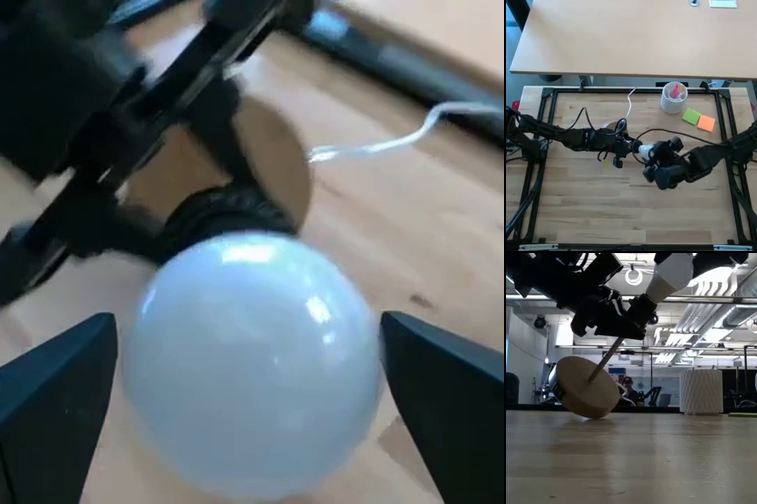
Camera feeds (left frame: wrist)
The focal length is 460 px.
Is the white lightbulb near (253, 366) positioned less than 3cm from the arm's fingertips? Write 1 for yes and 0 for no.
1

